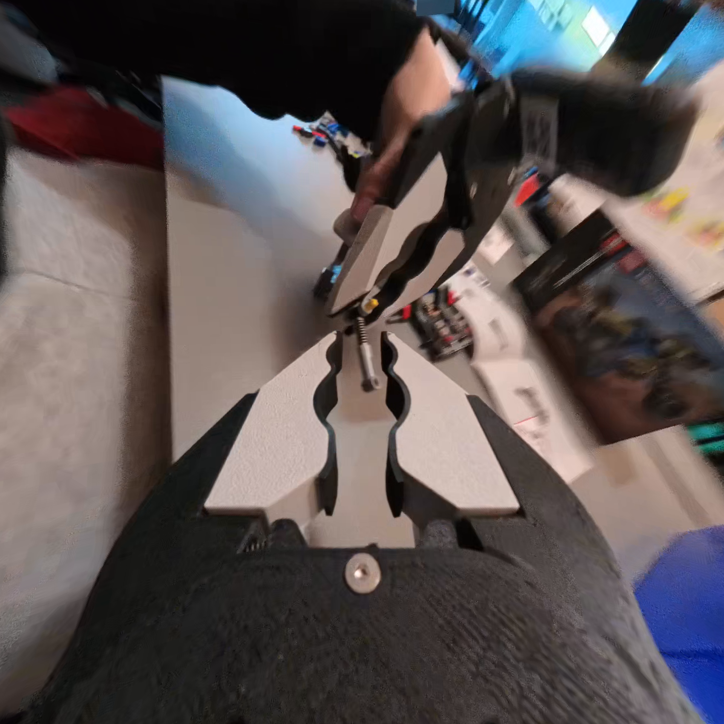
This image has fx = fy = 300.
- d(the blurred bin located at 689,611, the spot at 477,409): 25.2 cm
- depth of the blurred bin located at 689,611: 19.5 cm
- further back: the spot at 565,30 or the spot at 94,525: The spot at 565,30
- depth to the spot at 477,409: 8.9 cm
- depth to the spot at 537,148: 18.1 cm
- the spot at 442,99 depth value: 18.7 cm
